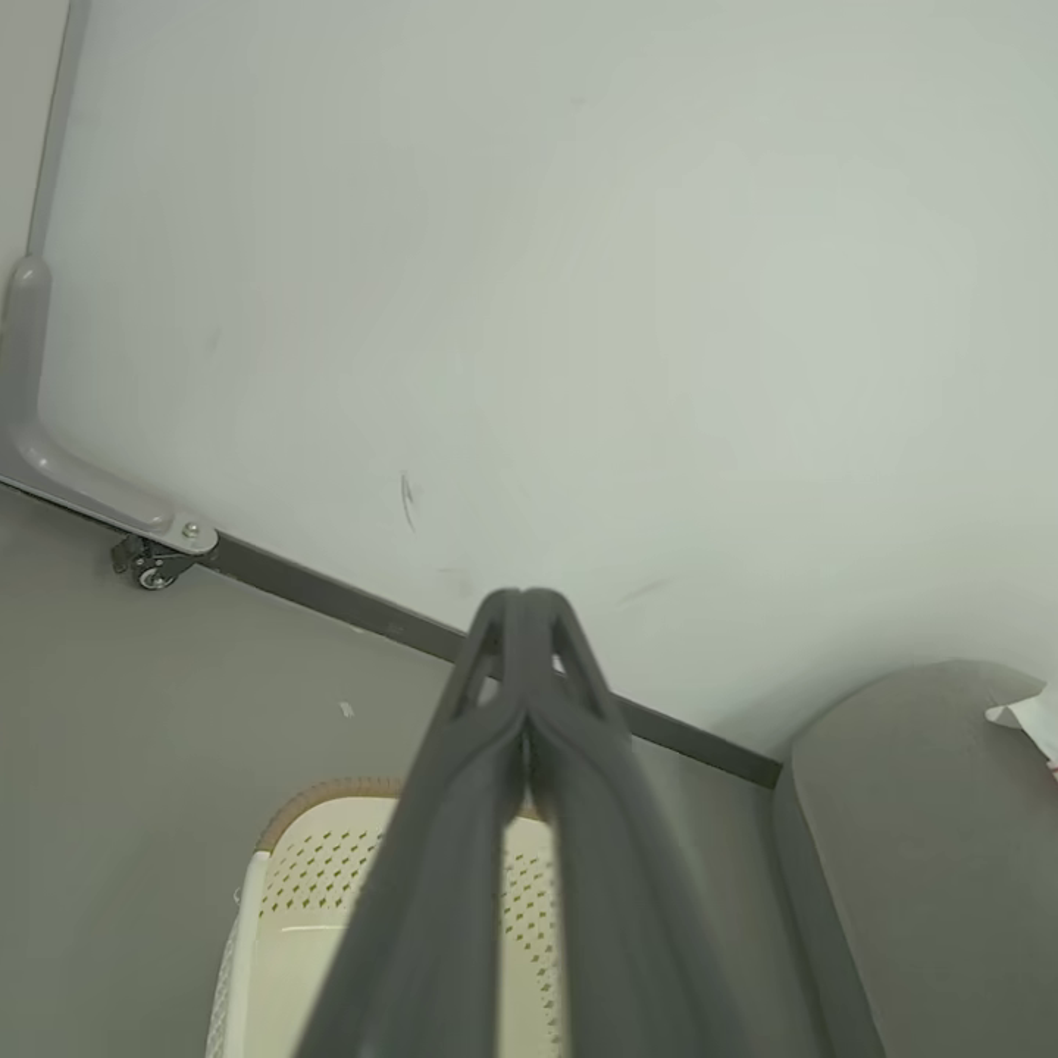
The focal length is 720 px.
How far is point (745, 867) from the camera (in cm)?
76.8
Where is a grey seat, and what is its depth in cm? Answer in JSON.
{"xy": [1011, 930], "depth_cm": 52.4}
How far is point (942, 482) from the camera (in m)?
0.66
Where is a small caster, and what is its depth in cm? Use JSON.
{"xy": [149, 563], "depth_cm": 63.1}
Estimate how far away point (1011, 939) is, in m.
0.52
